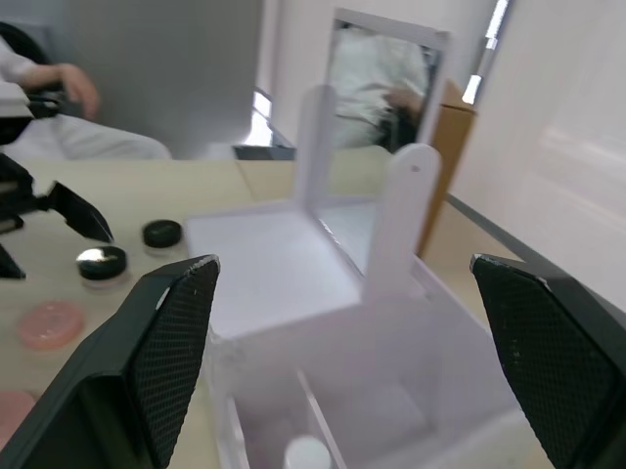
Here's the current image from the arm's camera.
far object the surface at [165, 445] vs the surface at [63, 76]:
the surface at [63, 76]
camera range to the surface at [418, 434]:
0.32 metres
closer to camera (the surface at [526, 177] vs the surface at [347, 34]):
the surface at [347, 34]
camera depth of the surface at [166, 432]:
0.07 metres
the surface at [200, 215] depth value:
0.38 metres
